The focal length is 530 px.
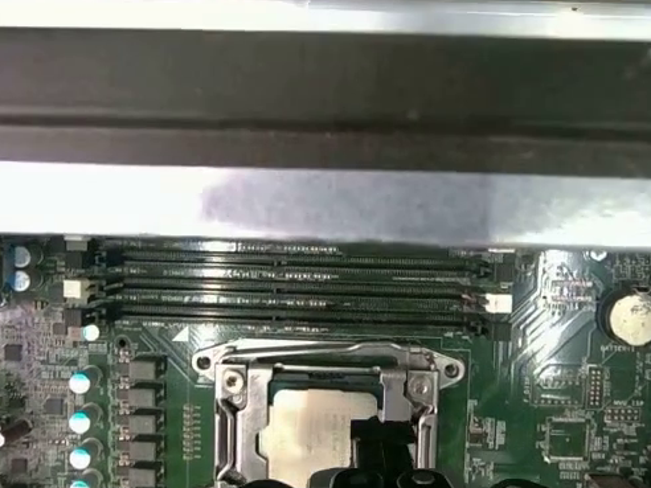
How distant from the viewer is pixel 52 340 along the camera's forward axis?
209 mm

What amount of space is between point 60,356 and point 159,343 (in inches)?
1.58

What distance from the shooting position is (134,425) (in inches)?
7.90

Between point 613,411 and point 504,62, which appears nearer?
point 504,62

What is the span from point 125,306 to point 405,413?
4.48 inches

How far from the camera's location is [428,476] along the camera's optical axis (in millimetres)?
117

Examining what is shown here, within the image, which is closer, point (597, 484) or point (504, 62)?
point (504, 62)

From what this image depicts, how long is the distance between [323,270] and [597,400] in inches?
4.59

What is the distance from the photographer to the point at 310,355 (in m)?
0.20

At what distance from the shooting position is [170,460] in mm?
207

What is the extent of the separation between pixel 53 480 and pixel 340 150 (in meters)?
0.22

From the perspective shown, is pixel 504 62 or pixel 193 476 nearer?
pixel 504 62

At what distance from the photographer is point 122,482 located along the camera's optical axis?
20.9 centimetres

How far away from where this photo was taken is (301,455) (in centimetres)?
19.6

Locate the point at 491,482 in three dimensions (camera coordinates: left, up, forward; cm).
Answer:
(-6.5, -9.3, 20.0)

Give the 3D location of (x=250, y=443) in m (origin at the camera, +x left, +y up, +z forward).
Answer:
(0.028, -0.075, 0.199)

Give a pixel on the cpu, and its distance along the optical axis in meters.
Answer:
[304,435], 0.196 meters

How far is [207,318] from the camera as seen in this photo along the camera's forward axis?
203 mm

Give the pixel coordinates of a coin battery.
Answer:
(629, 316)
